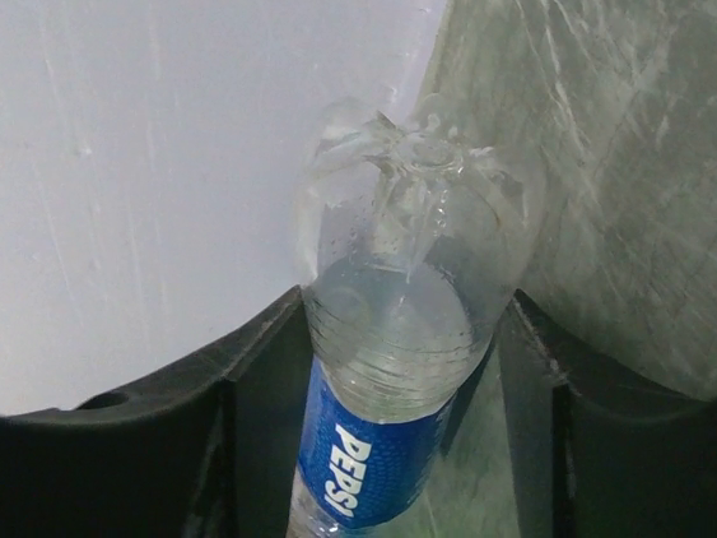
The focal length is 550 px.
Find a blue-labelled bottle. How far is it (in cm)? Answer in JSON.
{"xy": [417, 203], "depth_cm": 12.2}
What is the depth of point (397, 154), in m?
0.123
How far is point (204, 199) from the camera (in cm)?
20.5
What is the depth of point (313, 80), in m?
0.182
